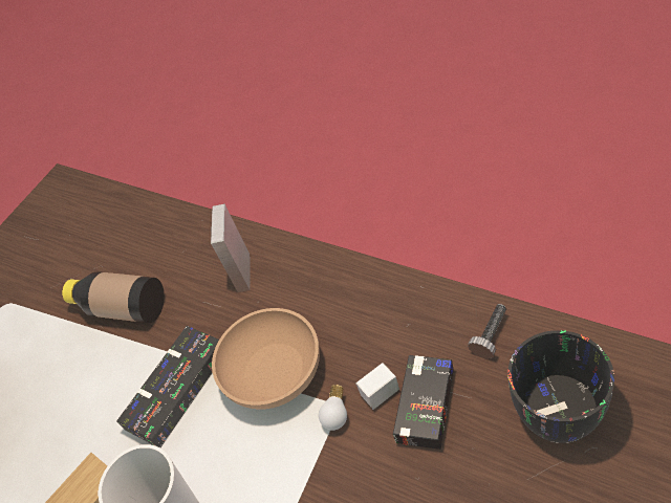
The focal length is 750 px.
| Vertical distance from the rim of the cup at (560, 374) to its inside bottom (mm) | 66 |
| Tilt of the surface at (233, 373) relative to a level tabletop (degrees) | 42 |
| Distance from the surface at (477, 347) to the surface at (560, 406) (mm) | 99 |
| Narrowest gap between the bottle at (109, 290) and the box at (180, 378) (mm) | 55 |
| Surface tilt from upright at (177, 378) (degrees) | 90 |
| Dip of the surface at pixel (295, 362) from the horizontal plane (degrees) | 0 |
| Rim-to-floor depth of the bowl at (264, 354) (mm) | 34 |
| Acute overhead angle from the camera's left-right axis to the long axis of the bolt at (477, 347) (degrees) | 60 |
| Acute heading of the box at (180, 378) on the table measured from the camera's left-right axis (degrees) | 60 |
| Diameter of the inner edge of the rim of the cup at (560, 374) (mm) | 87 |
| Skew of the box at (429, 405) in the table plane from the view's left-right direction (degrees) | 76 |
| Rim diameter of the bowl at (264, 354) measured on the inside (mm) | 112 |
